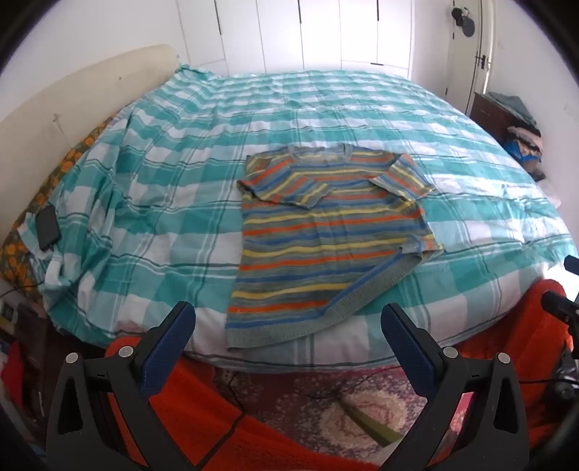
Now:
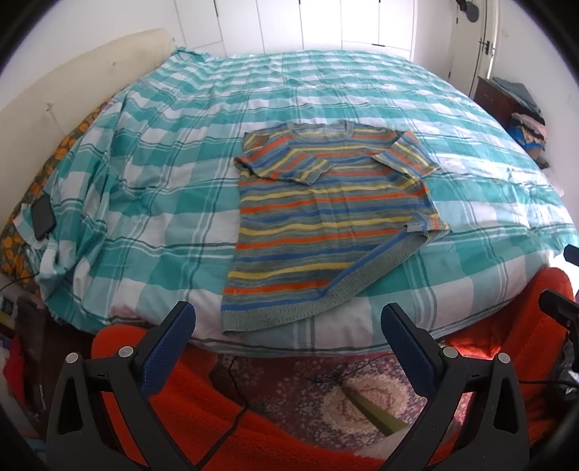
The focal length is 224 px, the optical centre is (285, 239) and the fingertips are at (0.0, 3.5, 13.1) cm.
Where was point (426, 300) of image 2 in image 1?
[421, 317]
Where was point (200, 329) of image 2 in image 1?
[204, 344]
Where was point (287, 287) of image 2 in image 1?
[288, 306]
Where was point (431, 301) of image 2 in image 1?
[425, 318]
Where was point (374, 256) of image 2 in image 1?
[371, 277]
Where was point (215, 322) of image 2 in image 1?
[219, 339]
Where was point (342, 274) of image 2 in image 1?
[340, 294]
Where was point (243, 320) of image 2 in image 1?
[246, 337]
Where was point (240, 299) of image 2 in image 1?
[243, 317]
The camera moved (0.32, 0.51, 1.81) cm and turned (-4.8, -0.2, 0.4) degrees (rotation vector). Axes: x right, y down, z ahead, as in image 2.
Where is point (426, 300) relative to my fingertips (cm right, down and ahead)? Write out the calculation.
Same point in image 1: (421, 317)
Lens distortion: too large to triangulate
Depth by eye ≈ 25.2 cm
Right of the camera ≈ 19.2 cm
Down from the camera ≈ 8.3 cm
Offset = (right, down, depth) − fingertips = (19.2, 8.3, 25.2) − (0.0, 3.5, 13.1) = (19.2, 4.8, 12.1) cm
Between the fingers? no
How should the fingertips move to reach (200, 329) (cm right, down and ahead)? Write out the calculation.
Same point in image 1: (204, 344)
Lens distortion: too large to triangulate
Depth by eye ≈ 26.9 cm
Right of the camera ≈ -11.5 cm
Down from the camera ≈ 12.1 cm
Offset = (right, down, depth) − fingertips = (-11.5, 12.1, 26.9) − (0.0, 3.5, 13.1) = (-11.5, 8.6, 13.8) cm
Between the fingers? no
